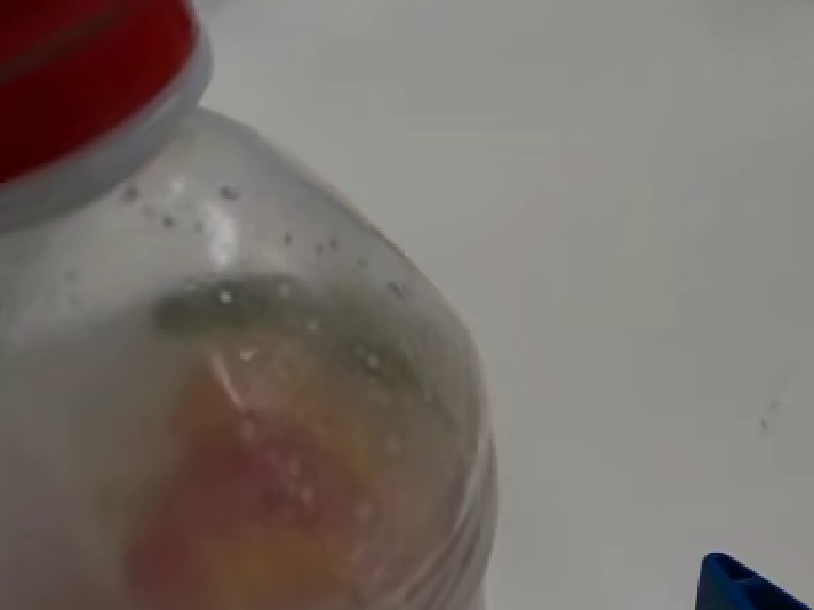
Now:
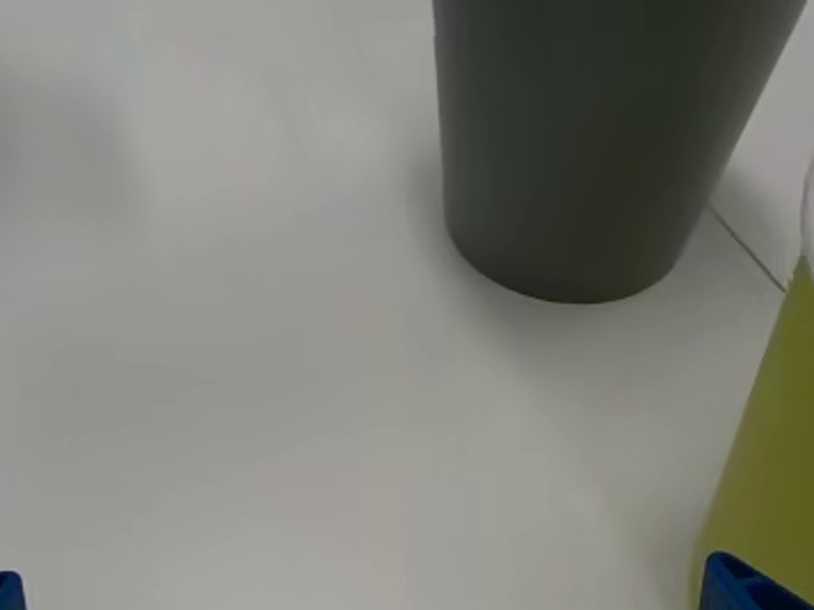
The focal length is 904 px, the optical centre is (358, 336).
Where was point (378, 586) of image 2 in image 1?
[733, 158]
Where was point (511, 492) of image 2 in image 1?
out of view
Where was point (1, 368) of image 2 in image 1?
[276, 55]
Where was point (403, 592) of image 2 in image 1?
[766, 160]
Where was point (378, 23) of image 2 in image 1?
out of view
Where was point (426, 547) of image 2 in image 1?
[783, 127]
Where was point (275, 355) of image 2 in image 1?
[566, 22]
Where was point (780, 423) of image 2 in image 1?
out of view
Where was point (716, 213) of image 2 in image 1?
out of view
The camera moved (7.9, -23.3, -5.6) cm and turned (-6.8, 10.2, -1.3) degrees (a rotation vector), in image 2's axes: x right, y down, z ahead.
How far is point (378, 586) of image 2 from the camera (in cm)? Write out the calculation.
Same point in image 1: (733, 158)
Lens distortion: small
Without the rotation = (733, 158) rotated by (6.8, -10.2, 1.3) degrees = (568, 63)
Shift in y = 63 - 586 = -523 px
Pixels from centre = 63 - 336 = -273 px
Depth = (focal length * move down - pixels from centre * move ahead) / shift = (904 * (-23.3) - (-273) * (-5.6)) / (-523) = (-21063.2 - 1528.8) / (-523) = -22592 / (-523) = 43.2 cm
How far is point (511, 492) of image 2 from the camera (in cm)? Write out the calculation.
Same point in image 1: out of view, so can't triangulate
Depth ~ 46.1 cm
